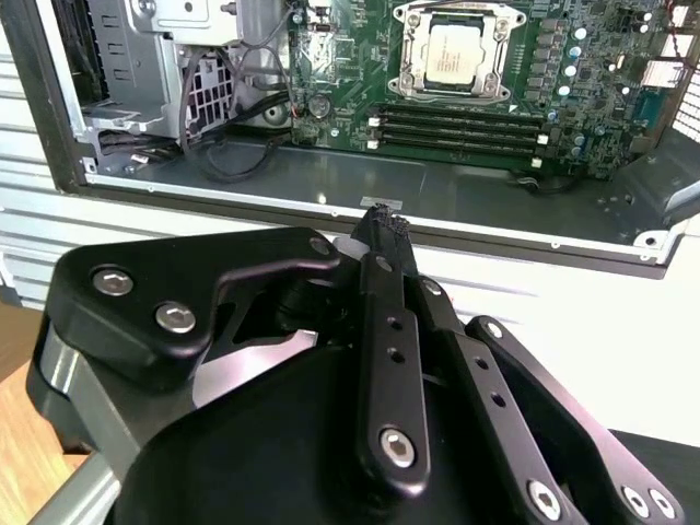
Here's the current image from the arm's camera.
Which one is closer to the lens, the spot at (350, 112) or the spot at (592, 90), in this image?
the spot at (592, 90)
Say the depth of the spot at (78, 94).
11.4 inches
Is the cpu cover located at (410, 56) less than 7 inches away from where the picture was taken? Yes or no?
no
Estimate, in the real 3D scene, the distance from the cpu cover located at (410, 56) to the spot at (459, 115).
2.6 inches
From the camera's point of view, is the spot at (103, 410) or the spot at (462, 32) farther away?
the spot at (462, 32)
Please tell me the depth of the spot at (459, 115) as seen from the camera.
14.8 inches
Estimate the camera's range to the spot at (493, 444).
2.9 inches
